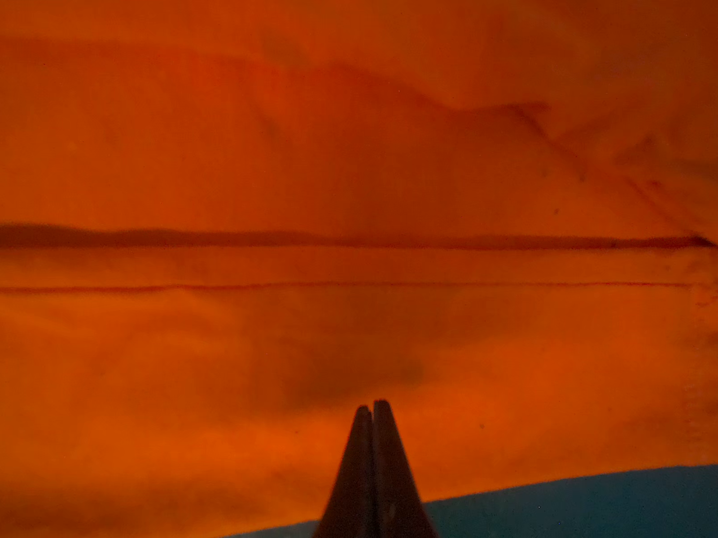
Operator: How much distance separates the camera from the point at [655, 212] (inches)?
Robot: 4.3
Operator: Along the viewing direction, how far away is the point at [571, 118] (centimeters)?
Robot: 9.2
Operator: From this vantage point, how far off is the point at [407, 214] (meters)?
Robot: 0.101
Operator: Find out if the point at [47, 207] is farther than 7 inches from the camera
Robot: No.
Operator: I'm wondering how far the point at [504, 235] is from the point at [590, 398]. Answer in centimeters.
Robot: 7.9
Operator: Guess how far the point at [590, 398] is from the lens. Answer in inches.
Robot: 5.0
